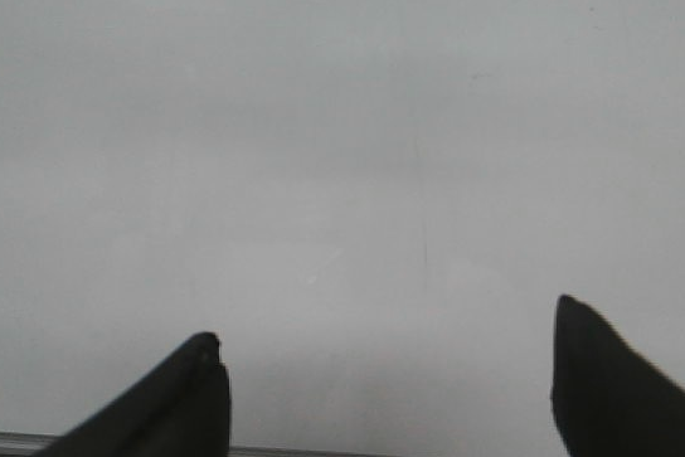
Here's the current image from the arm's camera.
The whiteboard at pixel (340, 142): how far in front of the fingers, along the direction the hand points? -> Around 18.8 centimeters
Is the whiteboard within 4 centimeters of the gripper's line of approach? Return a boolean. -> True
